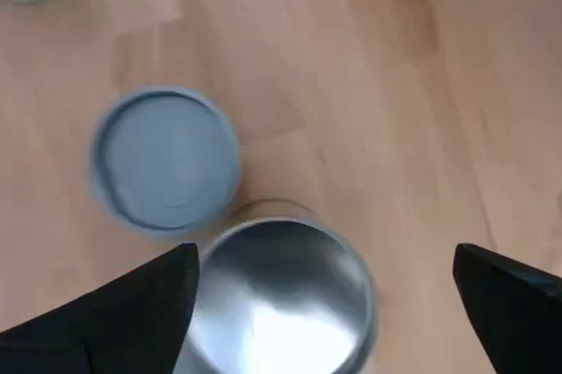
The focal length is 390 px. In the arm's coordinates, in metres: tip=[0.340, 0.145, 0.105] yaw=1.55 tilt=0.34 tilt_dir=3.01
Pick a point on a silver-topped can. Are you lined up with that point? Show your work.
Silver-topped can: at (281, 302)
Where the gripper would land: (323, 242)
Gap right in the picture ~ -0.015 m
Gap up in the picture ~ -0.020 m
Picture right, in the arm's axes = (cos(yaw), sin(yaw)) = (cos(1.55), sin(1.55)) = (0.021, 1.000)
Picture up, in the arm's axes = (-sin(yaw), cos(yaw)) = (-1.000, 0.021)
Move = gap right * picture right + gap up * picture up = -0.015 * (0.021, 1.000) + (-0.020) * (-1.000, 0.021) = (0.020, -0.015) m
Goal = tip + move = (0.340, 0.145) + (0.020, -0.015) = (0.360, 0.130) m
Distance to move = sqrt(0.020**2 + (-0.015)**2) = 0.025 m
Lined up (within 0.02 m)? 0.025 >= 0.02, so no
